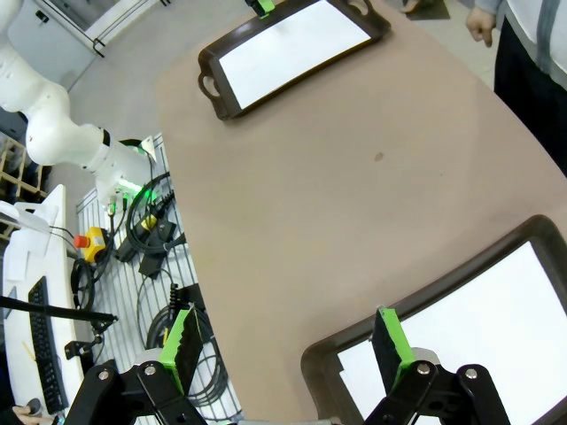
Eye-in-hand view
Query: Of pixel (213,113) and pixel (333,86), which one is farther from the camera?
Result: Pixel (213,113).
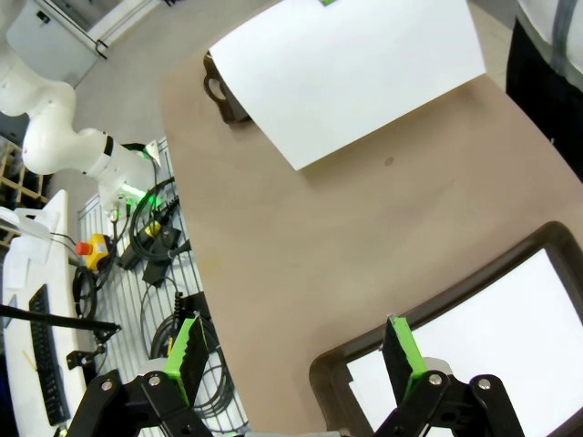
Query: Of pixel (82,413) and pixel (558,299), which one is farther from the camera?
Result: Pixel (558,299).
